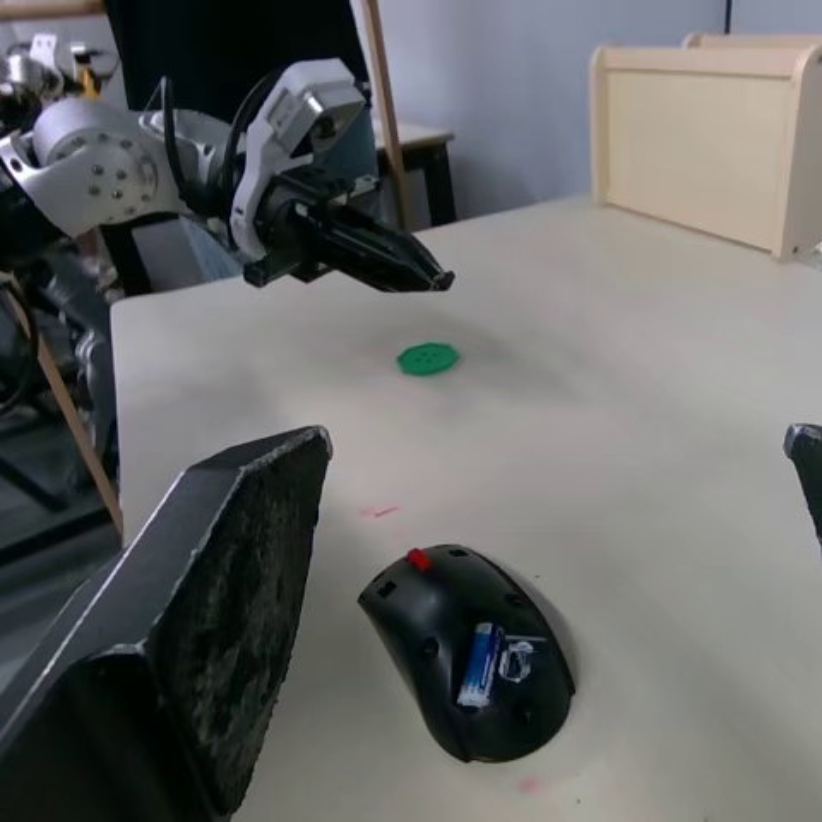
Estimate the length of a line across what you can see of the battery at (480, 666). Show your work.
Real size: about 3.1 cm
Endpoints: (470, 708), (492, 624)
Size in the image = sqrt((492 - 470)^2 + (708 - 624)^2) = 87 px
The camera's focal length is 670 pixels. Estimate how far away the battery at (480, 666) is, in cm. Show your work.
Depth = focal length * real size / size in the image = 670 * 3.1 / 87 = 23.9 cm
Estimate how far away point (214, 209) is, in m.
0.406
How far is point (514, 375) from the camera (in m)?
0.491
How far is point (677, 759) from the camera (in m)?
0.232
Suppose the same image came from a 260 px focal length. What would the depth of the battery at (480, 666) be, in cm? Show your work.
Depth = focal length * real size / size in the image = 260 * 3.1 / 87 = 9.3 cm
